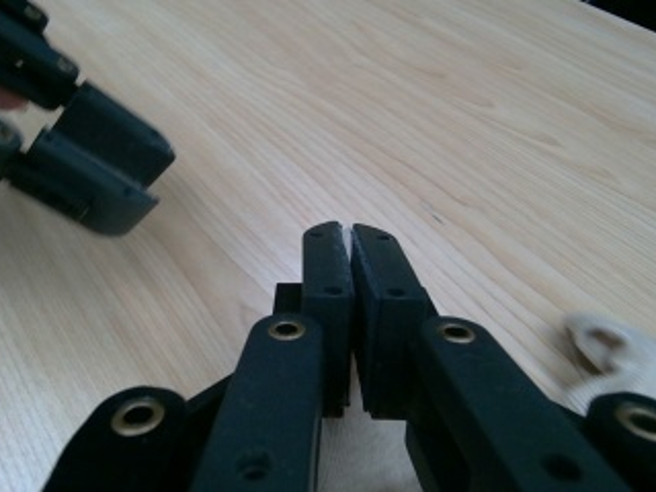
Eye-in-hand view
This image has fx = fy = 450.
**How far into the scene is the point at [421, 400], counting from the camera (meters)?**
Close to 0.07 meters.

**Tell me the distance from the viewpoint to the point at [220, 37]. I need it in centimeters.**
Roughly 32 centimeters.

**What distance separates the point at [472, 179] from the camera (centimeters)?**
Around 25 centimeters.

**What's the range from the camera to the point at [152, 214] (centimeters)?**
Around 21 centimeters.

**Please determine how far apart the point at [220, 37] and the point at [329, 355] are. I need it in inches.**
Around 12 inches, point to point.

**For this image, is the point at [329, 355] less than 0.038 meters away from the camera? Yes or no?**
No.

